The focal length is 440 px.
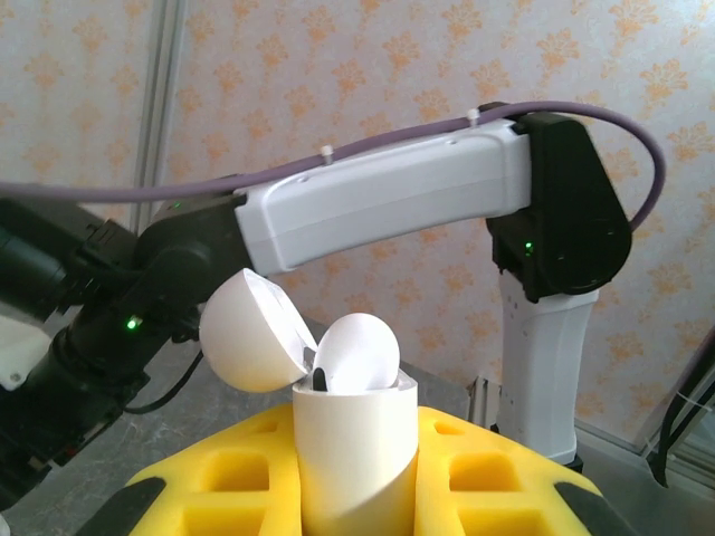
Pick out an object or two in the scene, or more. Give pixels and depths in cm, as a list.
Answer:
- case (355, 458): 6.5 cm

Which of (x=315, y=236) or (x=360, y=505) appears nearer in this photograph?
(x=360, y=505)

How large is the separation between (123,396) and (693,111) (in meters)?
0.743

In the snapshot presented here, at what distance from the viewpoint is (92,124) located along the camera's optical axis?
718 millimetres

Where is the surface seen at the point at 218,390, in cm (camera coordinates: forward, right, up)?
(56.1, -17.1, -15.5)

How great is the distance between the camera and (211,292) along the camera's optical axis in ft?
0.819

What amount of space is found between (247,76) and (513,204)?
630 millimetres

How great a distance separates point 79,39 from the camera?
641 millimetres

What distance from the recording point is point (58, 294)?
0.257 metres

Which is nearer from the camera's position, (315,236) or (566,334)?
(315,236)

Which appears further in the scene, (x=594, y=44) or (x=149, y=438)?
(x=594, y=44)

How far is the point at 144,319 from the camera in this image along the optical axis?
10.59 inches

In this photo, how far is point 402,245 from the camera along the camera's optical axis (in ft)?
2.483

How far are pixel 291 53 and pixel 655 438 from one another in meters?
0.858

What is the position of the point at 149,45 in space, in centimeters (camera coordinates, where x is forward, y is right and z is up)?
(75.7, -35.3, 38.9)

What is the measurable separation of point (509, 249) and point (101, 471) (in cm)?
42.6

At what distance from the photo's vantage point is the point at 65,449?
288mm

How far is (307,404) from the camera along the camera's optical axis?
0.068 meters
